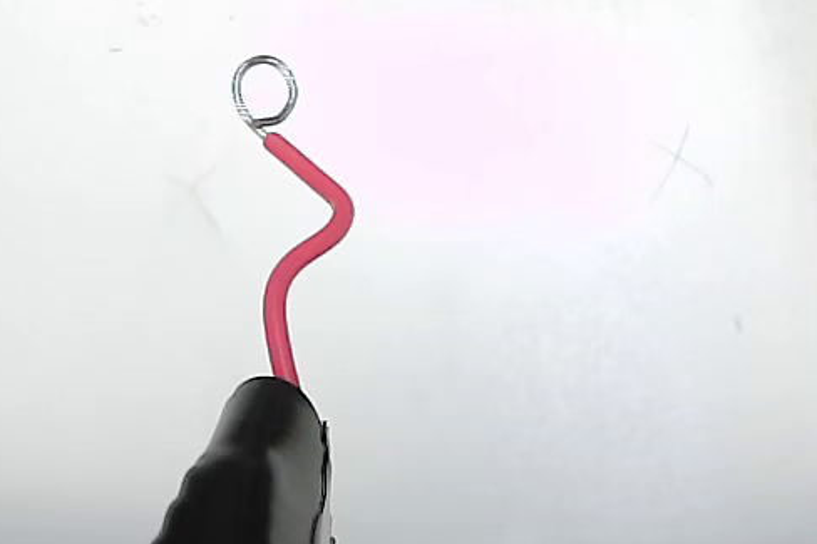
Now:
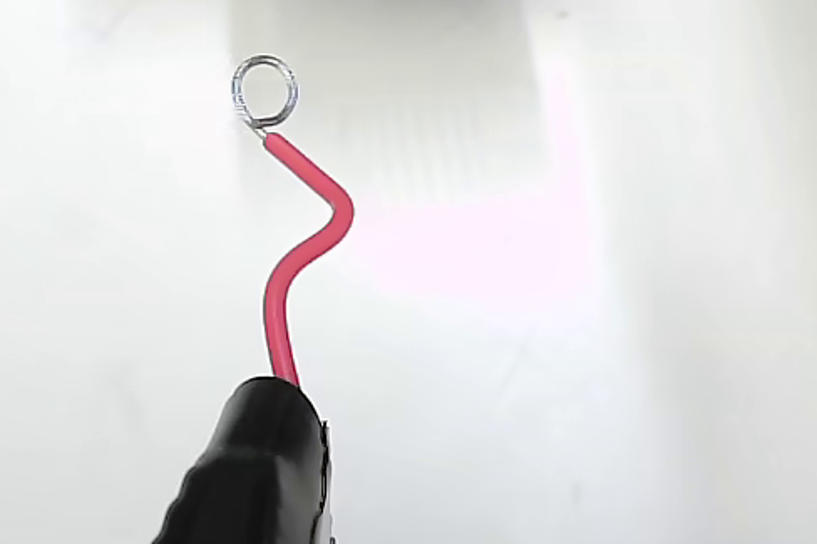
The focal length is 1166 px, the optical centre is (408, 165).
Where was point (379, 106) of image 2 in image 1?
out of view
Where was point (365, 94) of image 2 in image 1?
out of view
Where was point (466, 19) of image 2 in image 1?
out of view
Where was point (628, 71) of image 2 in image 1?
out of view
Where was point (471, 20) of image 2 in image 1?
out of view
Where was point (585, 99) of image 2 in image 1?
out of view
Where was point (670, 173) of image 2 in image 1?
out of view
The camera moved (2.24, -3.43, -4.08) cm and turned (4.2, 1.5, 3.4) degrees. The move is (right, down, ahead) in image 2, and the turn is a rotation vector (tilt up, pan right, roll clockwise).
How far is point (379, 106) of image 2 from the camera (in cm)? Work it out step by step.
Same point in image 1: out of view, so can't triangulate
Depth ≈ 33.2 cm
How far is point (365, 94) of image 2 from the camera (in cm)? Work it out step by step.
Same point in image 1: out of view, so can't triangulate
Depth ≈ 33.4 cm
